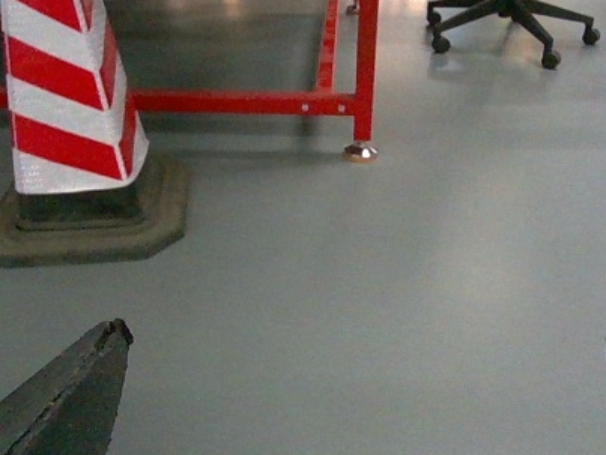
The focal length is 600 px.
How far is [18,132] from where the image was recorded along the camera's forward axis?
3.364 feet

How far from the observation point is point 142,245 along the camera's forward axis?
1.075 meters

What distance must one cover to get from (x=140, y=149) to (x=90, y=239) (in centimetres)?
20.6

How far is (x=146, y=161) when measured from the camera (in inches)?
48.19

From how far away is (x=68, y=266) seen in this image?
106.5 cm

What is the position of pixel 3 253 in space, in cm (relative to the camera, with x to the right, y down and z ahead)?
(-52.3, 4.4, 105.5)

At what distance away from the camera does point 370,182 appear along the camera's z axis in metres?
1.302

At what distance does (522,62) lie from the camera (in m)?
1.975

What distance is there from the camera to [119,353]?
0.102 m

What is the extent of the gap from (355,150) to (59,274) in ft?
2.264

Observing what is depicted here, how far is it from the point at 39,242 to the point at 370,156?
72.6 centimetres

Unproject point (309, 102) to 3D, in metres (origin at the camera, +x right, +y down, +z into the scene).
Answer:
(0.012, -0.278, 1.327)

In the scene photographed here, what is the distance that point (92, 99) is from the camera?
1.015 meters

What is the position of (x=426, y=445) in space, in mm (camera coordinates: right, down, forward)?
(157, 279, 776)

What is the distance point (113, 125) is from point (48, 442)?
3.376ft

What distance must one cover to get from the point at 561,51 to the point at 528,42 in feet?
0.439

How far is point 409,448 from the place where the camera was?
772 mm
